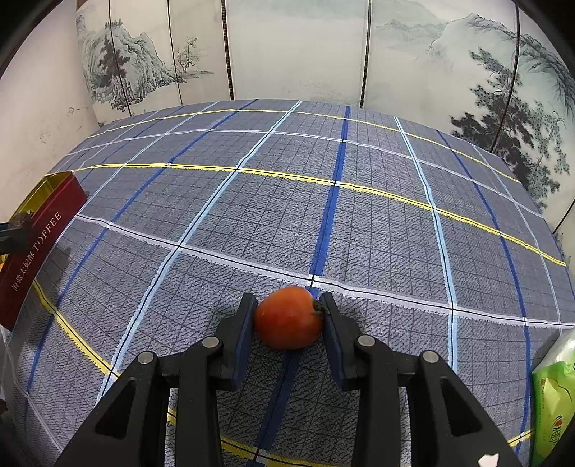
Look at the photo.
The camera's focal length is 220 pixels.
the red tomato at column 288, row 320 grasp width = 3.2 centimeters
